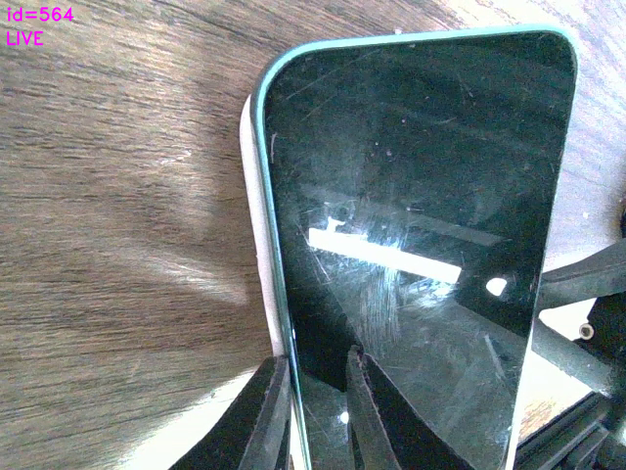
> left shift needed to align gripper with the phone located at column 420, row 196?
no
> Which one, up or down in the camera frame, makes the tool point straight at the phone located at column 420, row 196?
up
